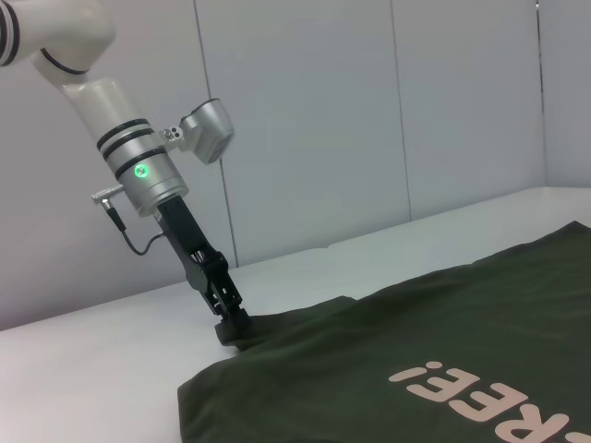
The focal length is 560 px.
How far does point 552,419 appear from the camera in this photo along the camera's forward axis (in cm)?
37.6

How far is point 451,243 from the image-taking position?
0.900 metres

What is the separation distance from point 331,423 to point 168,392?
17.9 centimetres

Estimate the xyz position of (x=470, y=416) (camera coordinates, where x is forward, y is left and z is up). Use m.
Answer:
(0.394, -0.118, -0.135)

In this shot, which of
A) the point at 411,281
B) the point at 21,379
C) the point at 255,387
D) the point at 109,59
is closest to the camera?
the point at 255,387

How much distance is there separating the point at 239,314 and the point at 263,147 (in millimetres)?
442

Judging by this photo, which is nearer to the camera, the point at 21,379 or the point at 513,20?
the point at 21,379

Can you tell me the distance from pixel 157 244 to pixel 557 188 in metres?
0.877

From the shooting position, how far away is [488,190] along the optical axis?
48.40 inches

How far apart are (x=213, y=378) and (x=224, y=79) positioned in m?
0.575

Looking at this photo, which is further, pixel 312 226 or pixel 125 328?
pixel 312 226

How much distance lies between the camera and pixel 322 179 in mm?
1029

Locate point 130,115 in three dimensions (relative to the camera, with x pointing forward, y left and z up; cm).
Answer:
(58.0, 17.5, 11.1)

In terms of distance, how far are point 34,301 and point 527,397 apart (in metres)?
0.688

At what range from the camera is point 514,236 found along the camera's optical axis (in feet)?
2.899

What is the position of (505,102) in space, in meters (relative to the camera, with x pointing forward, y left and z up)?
(1.232, -0.447, 0.264)

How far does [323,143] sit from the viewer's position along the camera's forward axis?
40.31 inches

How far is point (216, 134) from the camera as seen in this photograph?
0.624 meters

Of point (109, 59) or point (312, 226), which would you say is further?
point (312, 226)

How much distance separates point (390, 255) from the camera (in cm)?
88.3

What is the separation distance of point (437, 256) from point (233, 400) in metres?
0.468

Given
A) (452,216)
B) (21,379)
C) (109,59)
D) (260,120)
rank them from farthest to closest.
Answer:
(452,216) > (260,120) > (109,59) > (21,379)

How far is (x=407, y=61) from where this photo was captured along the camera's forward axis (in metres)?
1.098
